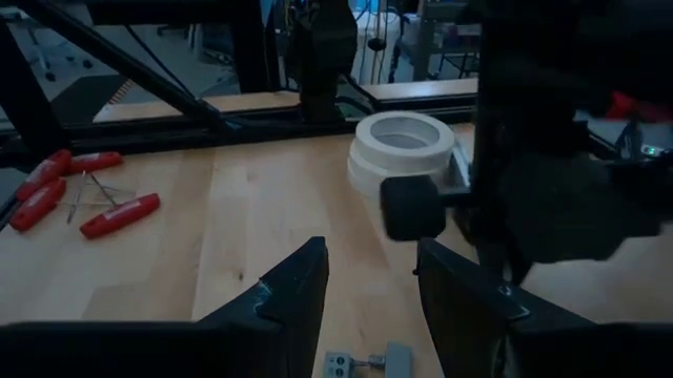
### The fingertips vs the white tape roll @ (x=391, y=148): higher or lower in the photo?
lower

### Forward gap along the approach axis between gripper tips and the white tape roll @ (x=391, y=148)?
257 mm

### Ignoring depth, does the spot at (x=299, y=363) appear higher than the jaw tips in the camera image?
no

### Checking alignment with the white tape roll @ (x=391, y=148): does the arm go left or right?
right

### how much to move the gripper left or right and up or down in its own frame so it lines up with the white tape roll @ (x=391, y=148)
45 mm to the right, 29 mm down

